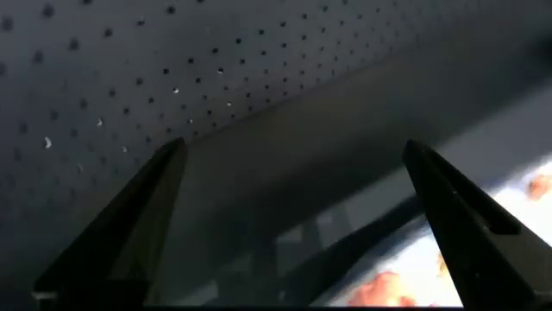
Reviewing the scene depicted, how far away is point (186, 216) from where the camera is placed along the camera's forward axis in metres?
0.306

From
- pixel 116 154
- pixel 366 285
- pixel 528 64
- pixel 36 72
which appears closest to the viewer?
pixel 366 285

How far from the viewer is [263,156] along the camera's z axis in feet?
1.104

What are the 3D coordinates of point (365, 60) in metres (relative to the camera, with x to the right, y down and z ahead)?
(0.121, -0.139, 0.395)

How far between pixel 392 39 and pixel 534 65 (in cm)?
18.9

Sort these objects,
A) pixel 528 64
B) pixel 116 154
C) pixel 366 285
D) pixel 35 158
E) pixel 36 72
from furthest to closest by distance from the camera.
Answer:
1. pixel 528 64
2. pixel 116 154
3. pixel 35 158
4. pixel 36 72
5. pixel 366 285

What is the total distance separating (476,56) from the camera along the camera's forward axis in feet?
1.286

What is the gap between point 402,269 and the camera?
174mm

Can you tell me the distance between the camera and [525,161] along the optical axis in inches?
11.71

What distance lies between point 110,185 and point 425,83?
1.356 feet

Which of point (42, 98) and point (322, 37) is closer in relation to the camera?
point (42, 98)

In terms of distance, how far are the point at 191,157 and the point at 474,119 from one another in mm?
339

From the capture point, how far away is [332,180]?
0.319 m

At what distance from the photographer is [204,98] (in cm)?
31.8

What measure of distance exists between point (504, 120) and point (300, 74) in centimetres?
24.4

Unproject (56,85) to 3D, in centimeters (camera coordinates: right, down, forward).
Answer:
(-18.9, -6.4, 23.7)

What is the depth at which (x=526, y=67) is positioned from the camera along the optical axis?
378mm

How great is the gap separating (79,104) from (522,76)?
514 mm

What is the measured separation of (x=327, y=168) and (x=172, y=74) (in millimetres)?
194

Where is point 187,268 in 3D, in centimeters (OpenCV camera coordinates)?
(-9.0, 10.6, 27.9)

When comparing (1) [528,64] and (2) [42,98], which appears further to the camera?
(1) [528,64]

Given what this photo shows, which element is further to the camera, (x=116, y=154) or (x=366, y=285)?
(x=116, y=154)

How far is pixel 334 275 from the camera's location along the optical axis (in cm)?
26.6
